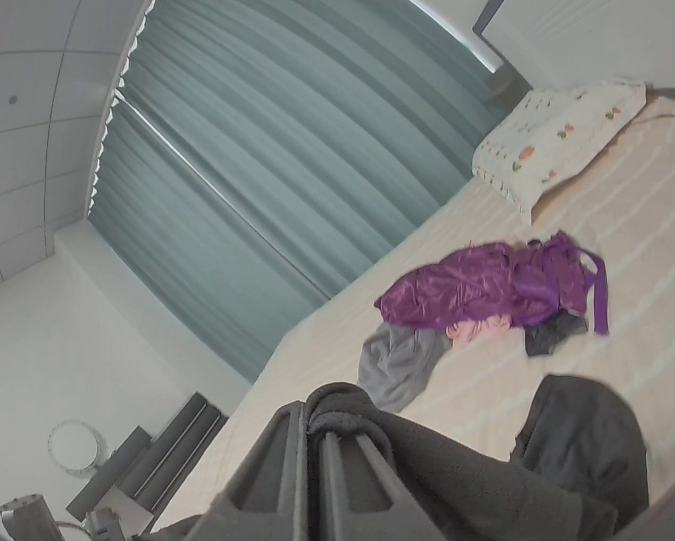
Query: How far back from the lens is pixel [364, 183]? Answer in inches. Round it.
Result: 62
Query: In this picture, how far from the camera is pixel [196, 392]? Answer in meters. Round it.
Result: 2.41
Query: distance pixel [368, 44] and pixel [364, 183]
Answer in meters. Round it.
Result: 0.78
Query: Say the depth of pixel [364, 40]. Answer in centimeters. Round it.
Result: 121
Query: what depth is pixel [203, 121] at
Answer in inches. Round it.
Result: 64
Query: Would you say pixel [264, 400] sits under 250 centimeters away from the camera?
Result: Yep.
